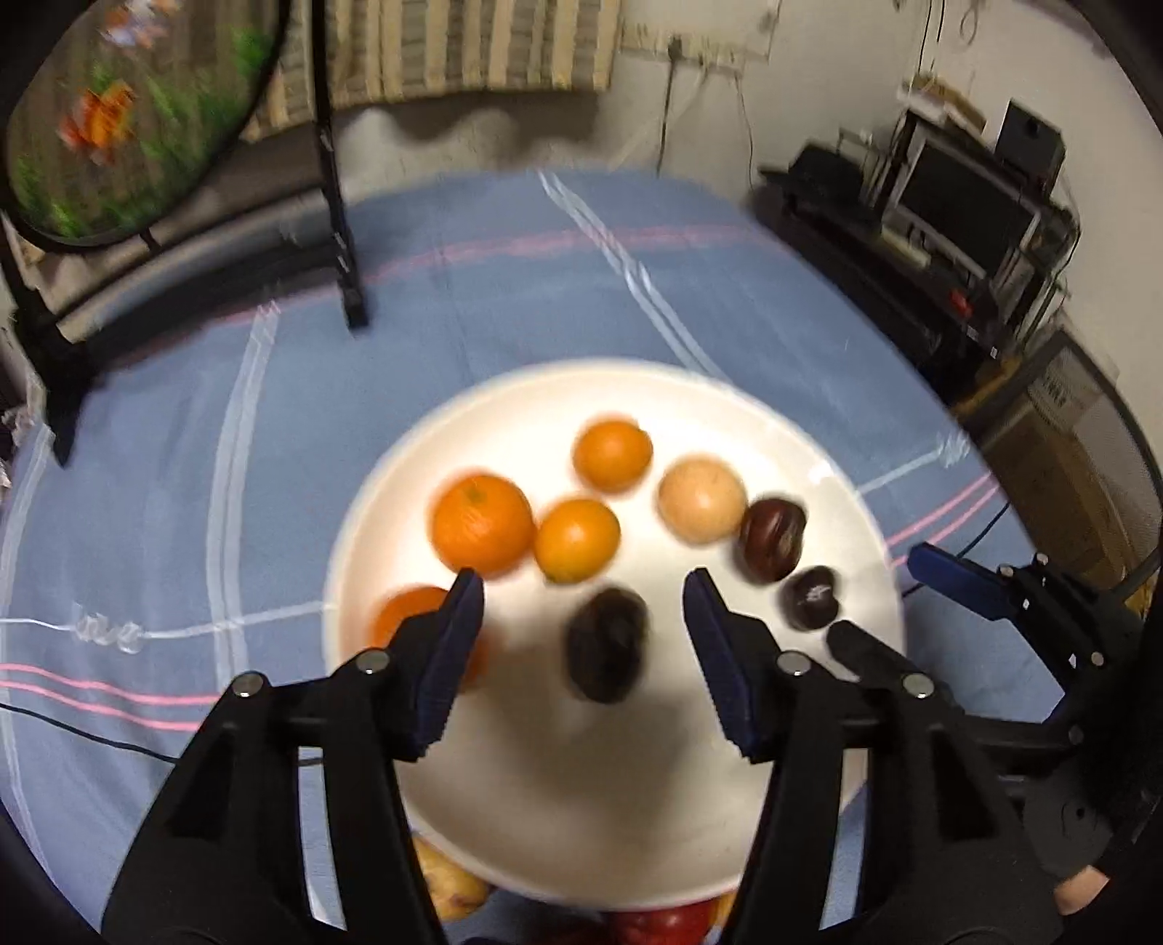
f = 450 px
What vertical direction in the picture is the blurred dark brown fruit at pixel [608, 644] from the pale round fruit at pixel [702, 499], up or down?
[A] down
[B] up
[A]
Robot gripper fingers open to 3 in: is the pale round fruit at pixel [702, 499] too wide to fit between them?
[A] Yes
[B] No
[B]
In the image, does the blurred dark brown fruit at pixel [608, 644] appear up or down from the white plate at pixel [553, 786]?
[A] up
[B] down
[A]
